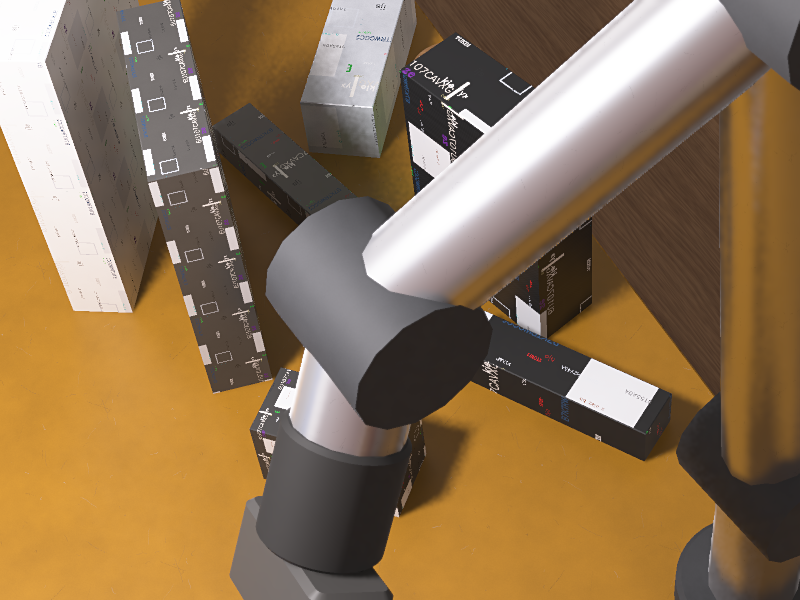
> Work out how far the box at [574, 389] is from the camera's viewpoint. (in feet) Number only.
4.4
> What is the distance between the spot at [586, 375] and the spot at [319, 83], measured point to point? (in feet) Number only.
1.3
> The spot at [515, 388] is how far from the box at [574, 389]? (in feet) Number only.
0.2
> Is the spot at [0, 148] in excess of 10 feet from the lens?
No
> I'd like the distance from the camera to the spot at [319, 83]. (in feet) Number only.
5.1
> Estimate how far from the lens the spot at [143, 591] is. (in feet) Number only.
4.3
> Report the depth value at the spot at [586, 375]. (in feet) Number only.
4.4
